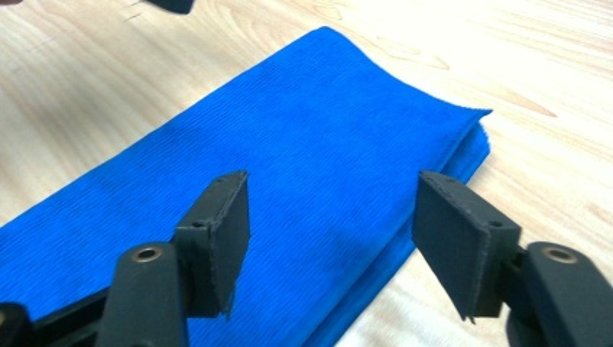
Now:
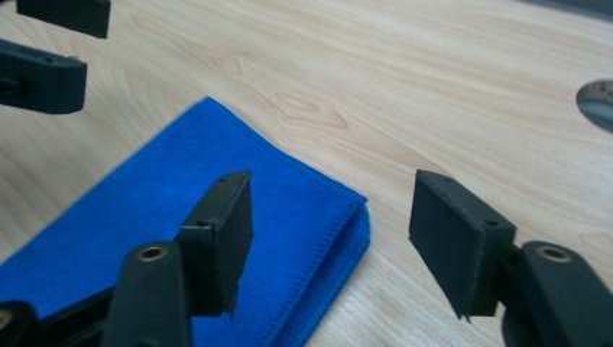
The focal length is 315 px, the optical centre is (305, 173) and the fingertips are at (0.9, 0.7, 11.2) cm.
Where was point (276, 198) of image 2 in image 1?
[394, 113]
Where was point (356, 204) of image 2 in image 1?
[475, 118]
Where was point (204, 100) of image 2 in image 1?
[321, 28]
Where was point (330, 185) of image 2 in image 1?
[445, 105]
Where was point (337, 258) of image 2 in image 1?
[460, 159]
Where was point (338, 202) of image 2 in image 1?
[456, 117]
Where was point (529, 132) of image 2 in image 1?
out of view
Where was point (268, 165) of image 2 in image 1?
[382, 86]
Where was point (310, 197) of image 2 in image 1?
[426, 113]
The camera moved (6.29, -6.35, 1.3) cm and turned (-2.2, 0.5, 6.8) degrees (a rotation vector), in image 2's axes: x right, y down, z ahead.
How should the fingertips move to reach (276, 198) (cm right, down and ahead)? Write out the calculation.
Same point in image 1: (394, 113)
Lens distortion: small
With the camera's turn undone = (394, 113) rotated by (2.2, -0.5, -6.8) degrees = (383, 90)
Parallax in y = 90 - 198 = -108 px
Pixels from centre = 90 - 173 = -83 px
Depth = (focal length * move down - pixels from centre * move ahead) / parallax = (315 * (-6.35) - (-83) * 1.3) / (-108) = (-2000.25 - (-107.9)) / (-108) = -1892.35 / (-108) = 17.5 cm
Right of the camera = (x - centre x) * depth / focal length = (276 - 305) * 17.5 / 315 = -1.6 cm
Down from the camera = (y - centre y) * depth / focal length = (198 - 173) * 17.5 / 315 = 1.4 cm
From the fingertips = (right, down, depth) - fingertips = (-1.6, 1.4, 17.5) - (0.9, 0.7, 11.2) = (-2.5, 0.7, 6.3) cm
Between the fingers? no
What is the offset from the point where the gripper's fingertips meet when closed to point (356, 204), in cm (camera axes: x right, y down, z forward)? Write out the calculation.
Same point in image 1: (475, 118)
Lens distortion: small
With the camera's turn undone = (475, 118) rotated by (2.2, -0.5, -6.8) degrees = (464, 86)
Parallax in y = 86 - 204 = -118 px
Pixels from centre = 86 - 173 = -87 px
Depth = (focal length * move down - pixels from centre * move ahead) / parallax = (315 * (-6.35) - (-87) * 1.3) / (-118) = (-2000.25 - (-113.1)) / (-118) = -1887.15 / (-118) = 16.0 cm
Right of the camera = (x - centre x) * depth / focal length = (356 - 305) * 16.0 / 315 = 2.6 cm
Down from the camera = (y - centre y) * depth / focal length = (204 - 173) * 16.0 / 315 = 1.6 cm
From the fingertips = (right, down, depth) - fingertips = (2.6, 1.6, 16.0) - (0.9, 0.7, 11.2) = (1.7, 0.9, 4.8) cm
Between the fingers? no
